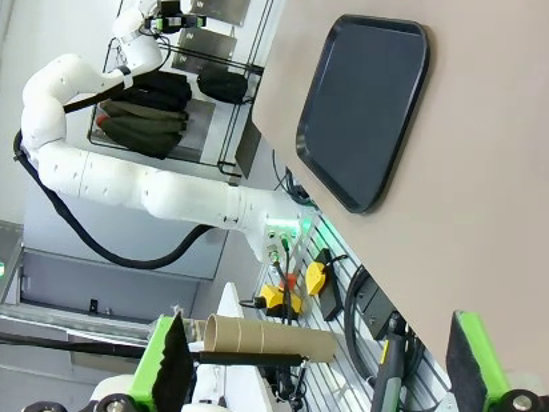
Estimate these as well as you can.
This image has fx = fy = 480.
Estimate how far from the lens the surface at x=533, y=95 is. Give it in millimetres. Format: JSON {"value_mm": 380}
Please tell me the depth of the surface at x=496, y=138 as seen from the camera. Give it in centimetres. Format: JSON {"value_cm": 42.0}
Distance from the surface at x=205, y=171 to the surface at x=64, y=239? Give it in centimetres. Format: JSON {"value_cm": 159.7}
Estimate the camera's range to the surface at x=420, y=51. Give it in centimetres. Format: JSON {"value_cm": 56.0}
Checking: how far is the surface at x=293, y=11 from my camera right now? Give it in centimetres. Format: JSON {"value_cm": 109.7}
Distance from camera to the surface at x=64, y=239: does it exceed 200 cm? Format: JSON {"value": true}
